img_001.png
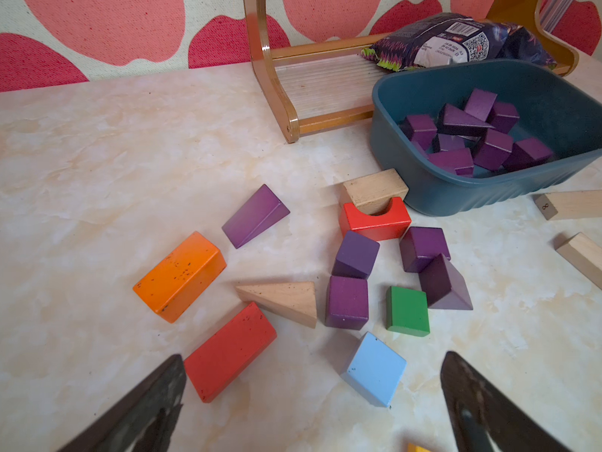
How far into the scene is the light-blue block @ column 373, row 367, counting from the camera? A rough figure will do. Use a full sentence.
Seen from the camera, the light-blue block @ column 373, row 367 lies at a depth of 6 inches.
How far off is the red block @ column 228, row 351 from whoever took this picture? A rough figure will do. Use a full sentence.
Relative to the camera, the red block @ column 228, row 351 sits at a depth of 7 inches.
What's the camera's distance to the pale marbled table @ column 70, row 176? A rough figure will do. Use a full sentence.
The pale marbled table @ column 70, row 176 lies at roughly 11 inches from the camera.
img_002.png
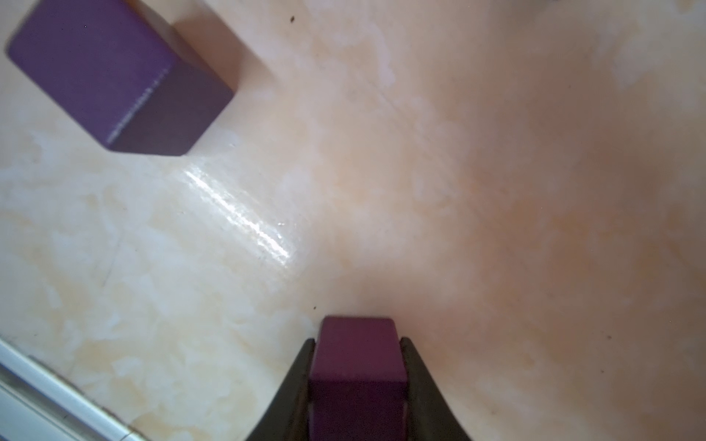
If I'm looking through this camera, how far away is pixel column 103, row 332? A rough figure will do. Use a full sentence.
The picture puts pixel column 103, row 332 at a depth of 4 inches.
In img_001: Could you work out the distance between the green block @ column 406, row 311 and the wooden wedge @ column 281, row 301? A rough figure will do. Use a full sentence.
Going straight from the green block @ column 406, row 311 to the wooden wedge @ column 281, row 301 covers 4 inches.
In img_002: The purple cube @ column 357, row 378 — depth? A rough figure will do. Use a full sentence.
The distance from the camera to the purple cube @ column 357, row 378 is 3 inches.
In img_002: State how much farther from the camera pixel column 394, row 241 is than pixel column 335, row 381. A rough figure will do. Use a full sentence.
The extra depth of pixel column 394, row 241 over pixel column 335, row 381 is 1 inch.
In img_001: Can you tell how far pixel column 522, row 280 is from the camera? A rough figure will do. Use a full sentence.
Looking through the camera, pixel column 522, row 280 is about 9 inches away.
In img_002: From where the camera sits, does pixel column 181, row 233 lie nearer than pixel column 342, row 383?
no
